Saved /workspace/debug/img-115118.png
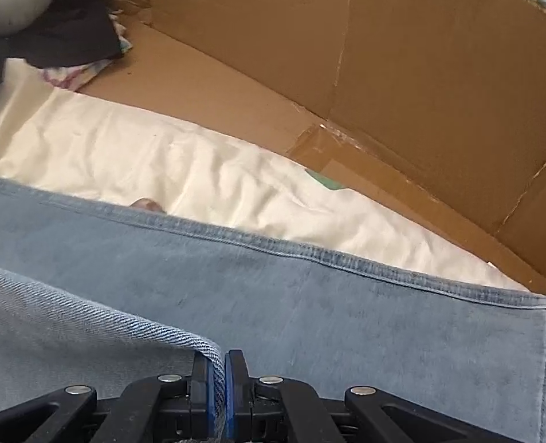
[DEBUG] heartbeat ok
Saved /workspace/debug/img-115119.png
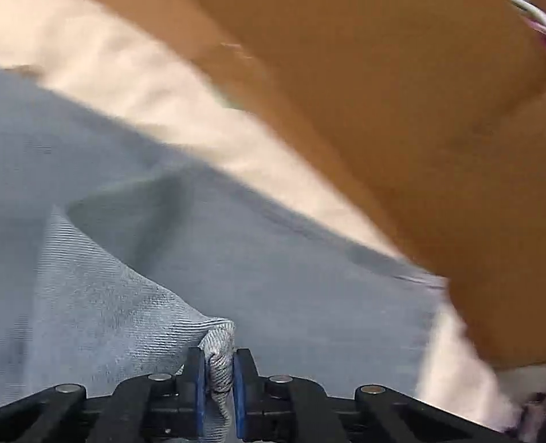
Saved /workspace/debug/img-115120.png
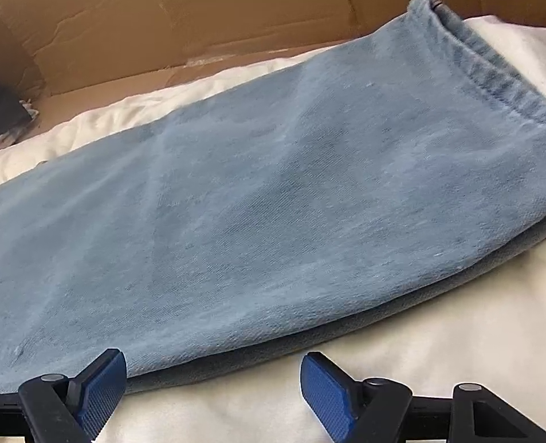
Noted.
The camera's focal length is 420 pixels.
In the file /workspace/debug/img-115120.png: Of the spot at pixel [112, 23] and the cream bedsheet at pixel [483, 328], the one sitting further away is the spot at pixel [112, 23].
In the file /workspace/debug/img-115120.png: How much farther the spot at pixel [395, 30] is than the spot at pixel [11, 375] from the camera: 9.1 centimeters.
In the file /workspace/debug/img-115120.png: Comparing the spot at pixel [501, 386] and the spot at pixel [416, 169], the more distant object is the spot at pixel [416, 169].
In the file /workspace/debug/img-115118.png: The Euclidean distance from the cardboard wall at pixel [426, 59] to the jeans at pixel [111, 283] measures 30.9 centimeters.
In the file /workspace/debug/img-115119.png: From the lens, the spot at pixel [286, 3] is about 34.2 centimeters away.
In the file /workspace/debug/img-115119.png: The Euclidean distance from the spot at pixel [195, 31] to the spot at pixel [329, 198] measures 20.5 centimeters.
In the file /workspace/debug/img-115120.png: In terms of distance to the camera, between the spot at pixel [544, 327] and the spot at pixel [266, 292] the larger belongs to the spot at pixel [266, 292].
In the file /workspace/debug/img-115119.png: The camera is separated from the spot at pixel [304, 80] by 37.8 centimeters.
